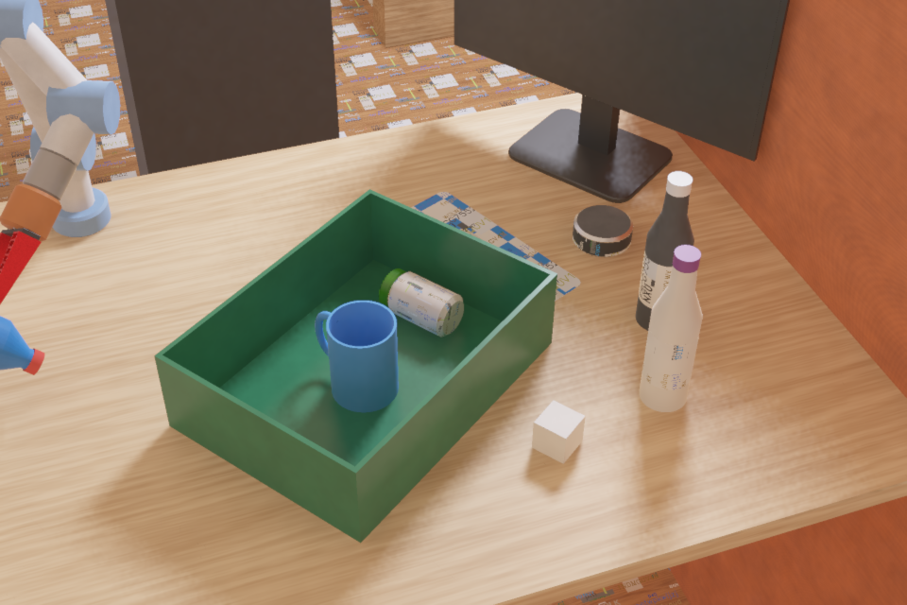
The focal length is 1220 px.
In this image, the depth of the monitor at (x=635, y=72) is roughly 1.78 m.
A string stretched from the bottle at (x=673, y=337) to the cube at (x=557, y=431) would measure 0.17 m.
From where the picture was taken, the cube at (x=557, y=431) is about 1.44 m away.
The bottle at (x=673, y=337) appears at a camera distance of 1.44 m.
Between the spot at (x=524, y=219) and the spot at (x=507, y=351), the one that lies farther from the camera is the spot at (x=524, y=219).
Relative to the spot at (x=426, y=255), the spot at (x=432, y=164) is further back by 0.25 m.
